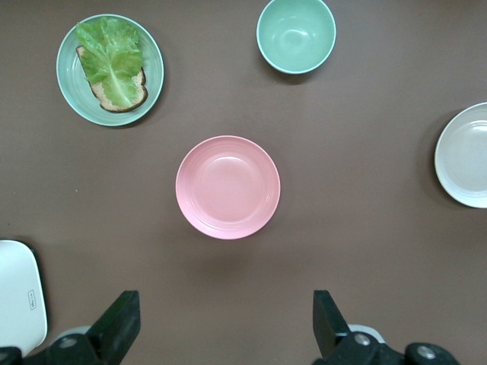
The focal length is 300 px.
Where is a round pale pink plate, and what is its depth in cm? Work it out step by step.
Position in the image: (227, 180)
Edges: (227, 135), (227, 239)
Apparent size = 239 - 135 = 104 px
Real size: about 19.7 cm
Depth = focal length * real size / apparent size = 300 * 19.7 / 104 = 56.8 cm
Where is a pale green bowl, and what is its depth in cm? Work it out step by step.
Position in the image: (297, 30)
Edges: (256, 36), (335, 36)
Apparent size = 335 - 256 = 79 px
Real size: about 13.5 cm
Depth = focal length * real size / apparent size = 300 * 13.5 / 79 = 51.3 cm
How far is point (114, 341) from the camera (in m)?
0.122
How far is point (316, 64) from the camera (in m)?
0.519
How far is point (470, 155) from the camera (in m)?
0.554
